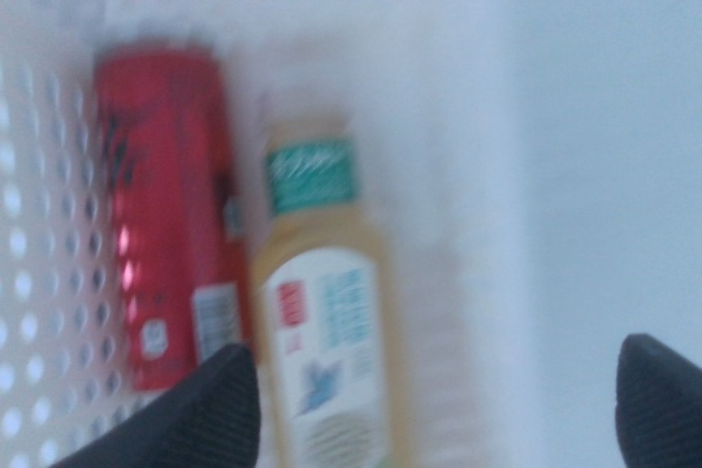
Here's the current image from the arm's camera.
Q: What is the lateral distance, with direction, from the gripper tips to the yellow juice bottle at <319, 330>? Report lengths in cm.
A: left by 4.2
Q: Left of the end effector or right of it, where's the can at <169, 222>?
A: left
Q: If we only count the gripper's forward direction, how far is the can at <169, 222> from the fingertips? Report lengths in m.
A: 0.131
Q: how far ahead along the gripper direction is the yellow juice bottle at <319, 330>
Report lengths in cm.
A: 10.0
